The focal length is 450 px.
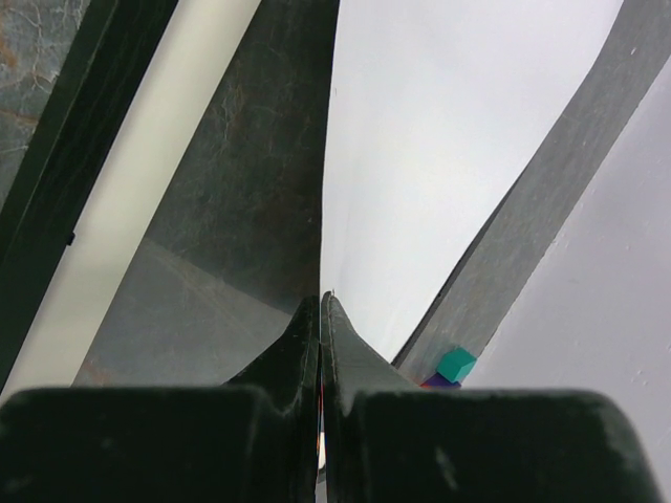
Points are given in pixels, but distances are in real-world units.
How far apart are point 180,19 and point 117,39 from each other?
21mm

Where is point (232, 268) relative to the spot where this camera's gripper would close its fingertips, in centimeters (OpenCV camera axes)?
(-4.5, -0.9, 6.8)

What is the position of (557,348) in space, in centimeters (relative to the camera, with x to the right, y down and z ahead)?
(31.6, 13.8, 65.0)

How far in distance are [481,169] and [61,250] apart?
29.3 cm

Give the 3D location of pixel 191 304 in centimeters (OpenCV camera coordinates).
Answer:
(-6.7, 2.5, 21.0)

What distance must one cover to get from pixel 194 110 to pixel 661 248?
2.094 feet

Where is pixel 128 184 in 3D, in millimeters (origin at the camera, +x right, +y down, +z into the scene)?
(-72, -23, 156)

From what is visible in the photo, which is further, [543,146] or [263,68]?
[543,146]

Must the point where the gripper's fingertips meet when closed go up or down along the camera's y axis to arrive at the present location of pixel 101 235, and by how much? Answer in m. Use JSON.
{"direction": "up", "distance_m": 0.023}

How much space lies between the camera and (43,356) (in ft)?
0.547

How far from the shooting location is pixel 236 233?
207 mm

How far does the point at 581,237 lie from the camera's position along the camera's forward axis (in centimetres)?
64.2

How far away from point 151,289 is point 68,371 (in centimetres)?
4.5

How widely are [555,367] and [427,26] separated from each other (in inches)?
22.60

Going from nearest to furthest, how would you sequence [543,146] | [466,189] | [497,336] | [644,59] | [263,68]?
[263,68]
[466,189]
[543,146]
[644,59]
[497,336]

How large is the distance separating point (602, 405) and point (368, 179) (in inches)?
8.97

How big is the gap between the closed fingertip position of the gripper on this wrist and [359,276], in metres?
0.153

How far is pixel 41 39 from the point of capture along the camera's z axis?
0.392ft

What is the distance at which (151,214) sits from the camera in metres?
0.169

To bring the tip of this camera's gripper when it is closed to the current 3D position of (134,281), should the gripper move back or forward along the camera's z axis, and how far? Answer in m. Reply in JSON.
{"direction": "forward", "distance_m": 0.032}

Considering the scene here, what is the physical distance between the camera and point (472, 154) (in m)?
0.327

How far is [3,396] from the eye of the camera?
0.529ft

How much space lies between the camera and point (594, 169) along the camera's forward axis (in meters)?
0.599

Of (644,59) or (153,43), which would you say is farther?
(644,59)

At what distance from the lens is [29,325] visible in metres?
0.154

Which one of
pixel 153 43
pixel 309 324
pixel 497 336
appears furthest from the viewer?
pixel 497 336

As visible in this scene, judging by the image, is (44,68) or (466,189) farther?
(466,189)
